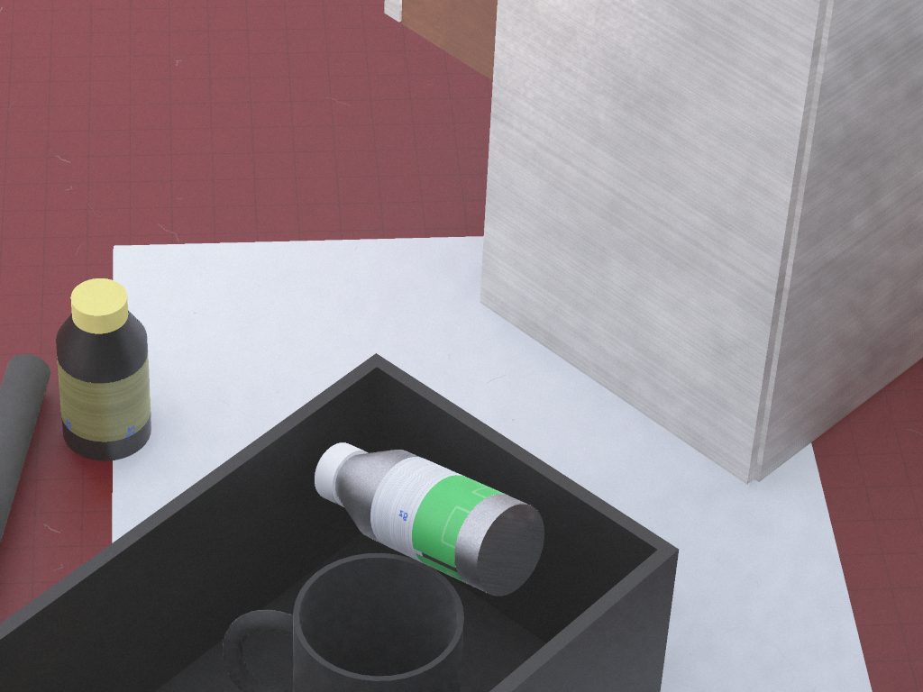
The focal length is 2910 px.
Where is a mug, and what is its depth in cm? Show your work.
Position in the image: (363, 630)
Endpoints: (233, 622), (463, 622)
Size in pixels = 463 - 233 = 230 px
Actual size ≈ 11.4 cm
Depth = focal length · actual size / size in pixels = 2910 · 11.4 / 230 = 144.2 cm
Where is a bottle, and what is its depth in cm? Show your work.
Position in the image: (104, 374)
Endpoints: (57, 372), (147, 367)
Size in pixels = √((147 - 57)² + (372 - 367)²) = 90 px
Actual size ≈ 4.8 cm
Depth = focal length · actual size / size in pixels = 2910 · 4.8 / 90 = 155.2 cm
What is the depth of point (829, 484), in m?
1.616
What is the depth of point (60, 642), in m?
1.391
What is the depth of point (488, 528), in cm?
137.5
